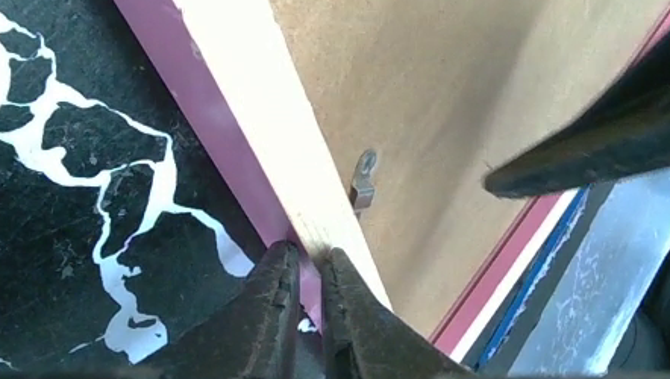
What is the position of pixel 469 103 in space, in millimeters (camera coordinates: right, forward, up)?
(40, 197, 26)

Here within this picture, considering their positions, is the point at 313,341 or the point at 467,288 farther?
the point at 467,288

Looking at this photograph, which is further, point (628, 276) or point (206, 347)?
point (628, 276)

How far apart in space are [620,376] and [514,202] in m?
0.232

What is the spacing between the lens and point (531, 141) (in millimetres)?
245

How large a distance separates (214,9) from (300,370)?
0.441ft

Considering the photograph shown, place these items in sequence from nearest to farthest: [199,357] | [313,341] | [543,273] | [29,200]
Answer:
[199,357] < [29,200] < [313,341] < [543,273]

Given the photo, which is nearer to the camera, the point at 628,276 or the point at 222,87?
the point at 222,87

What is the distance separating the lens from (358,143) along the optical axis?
161 millimetres

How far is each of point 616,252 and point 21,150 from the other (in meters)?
0.520

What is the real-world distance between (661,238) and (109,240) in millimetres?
712

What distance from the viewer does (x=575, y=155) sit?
0.472ft

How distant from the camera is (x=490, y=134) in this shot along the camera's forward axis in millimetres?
217

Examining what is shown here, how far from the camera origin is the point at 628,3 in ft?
0.880

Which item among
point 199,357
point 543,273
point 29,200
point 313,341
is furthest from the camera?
point 543,273

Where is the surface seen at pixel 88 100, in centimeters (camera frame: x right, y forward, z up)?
(-4.2, 10.9, 1.5)

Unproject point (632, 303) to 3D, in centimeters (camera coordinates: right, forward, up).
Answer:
(34.2, 76.3, -13.1)

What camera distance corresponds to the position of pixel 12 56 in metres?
0.096

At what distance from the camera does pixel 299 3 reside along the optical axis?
12.6 centimetres

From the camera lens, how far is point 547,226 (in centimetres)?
27.4

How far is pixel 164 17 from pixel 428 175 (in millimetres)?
114

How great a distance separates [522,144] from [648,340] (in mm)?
932

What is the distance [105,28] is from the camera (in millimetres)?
106
